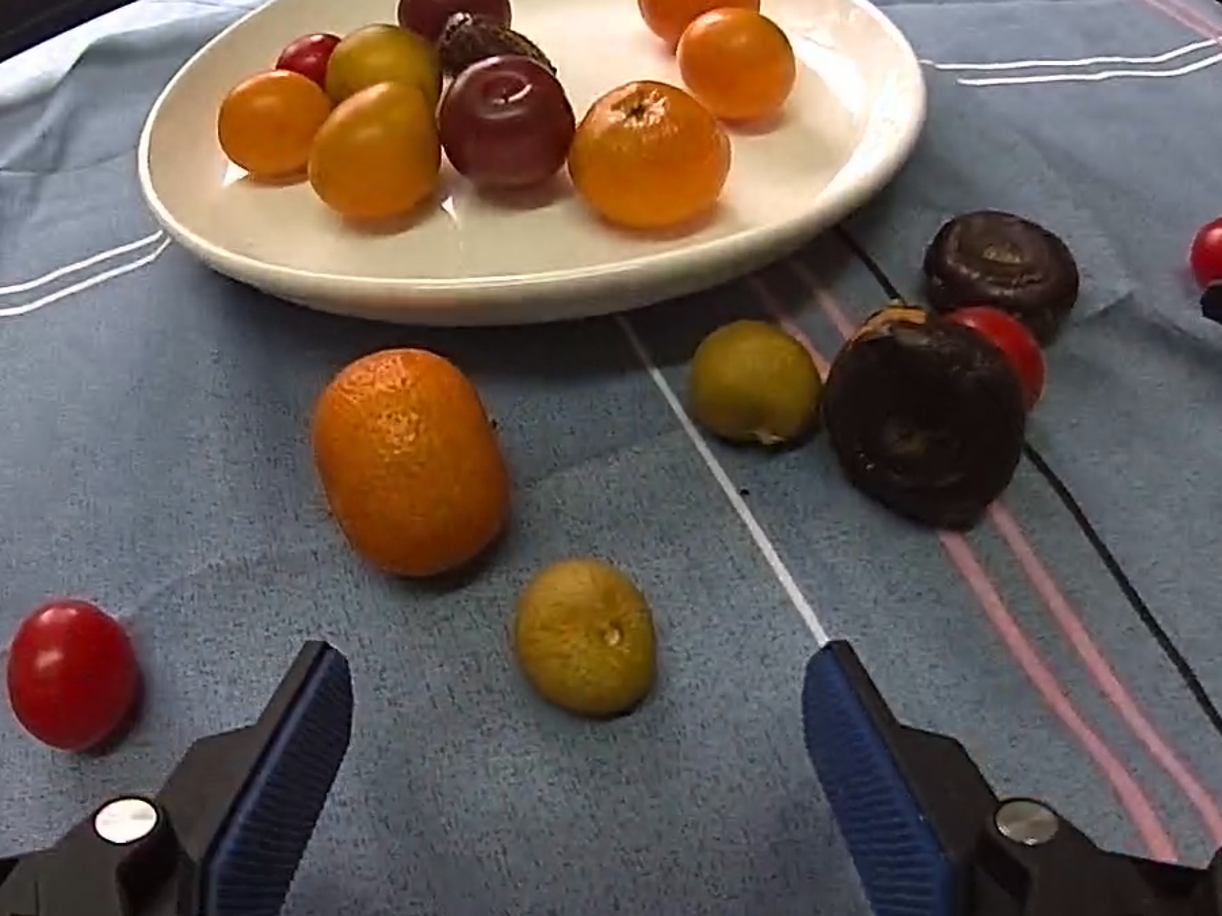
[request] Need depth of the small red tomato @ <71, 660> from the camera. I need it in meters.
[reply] 0.137 meters
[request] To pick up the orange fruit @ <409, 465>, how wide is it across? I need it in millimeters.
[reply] 33 millimeters
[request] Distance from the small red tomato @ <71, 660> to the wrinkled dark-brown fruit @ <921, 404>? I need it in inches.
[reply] 6.8 inches
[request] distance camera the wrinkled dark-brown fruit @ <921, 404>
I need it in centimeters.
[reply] 14.9 centimeters
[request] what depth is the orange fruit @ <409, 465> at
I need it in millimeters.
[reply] 146 millimeters
